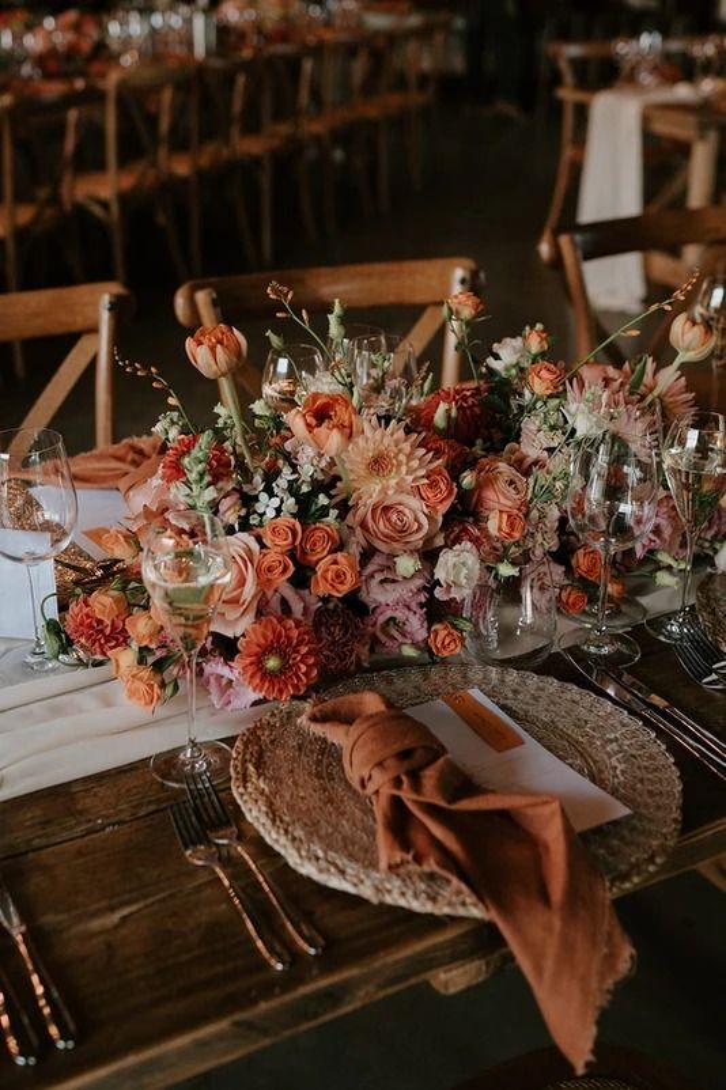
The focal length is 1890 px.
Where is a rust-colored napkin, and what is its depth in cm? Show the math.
Pixel: (490, 858)
Opposite edges: (340, 697), (609, 991)
Size in the image = √((609 - 340)² + (991 - 697)²) = 398 px
Real size ≈ 29.2 cm
Distance from the camera = focal length · real size / size in the image = 1890 · 29.2 / 398 = 138.7 cm
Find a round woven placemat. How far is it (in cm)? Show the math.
Pixel: (346, 825)
Opposite edges: (235, 797), (676, 772)
Size in the image = √((676 - 235)² + (797 - 772)²) = 442 px
Real size ≈ 34.9 cm
Distance from the camera = focal length · real size / size in the image = 1890 · 34.9 / 442 = 149.2 cm
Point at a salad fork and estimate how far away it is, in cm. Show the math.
Pixel: (233, 840)
Opposite edges: (188, 776), (317, 953)
Size in the image = √((317 - 188)² + (953 - 776)²) = 219 px
Real size ≈ 17.1 cm
Distance from the camera = focal length · real size / size in the image = 1890 · 17.1 / 219 = 147.6 cm
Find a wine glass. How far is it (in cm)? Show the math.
Pixel: (188, 620)
Opposite edges: (182, 786), (185, 511)
Size in the image = √((185 - 182)² + (786 - 511)²) = 275 px
Real size ≈ 22.1 cm
Distance from the camera = focal length · real size / size in the image = 1890 · 22.1 / 275 = 151.9 cm
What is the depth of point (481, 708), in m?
1.597
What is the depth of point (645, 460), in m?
1.679
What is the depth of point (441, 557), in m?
1.616
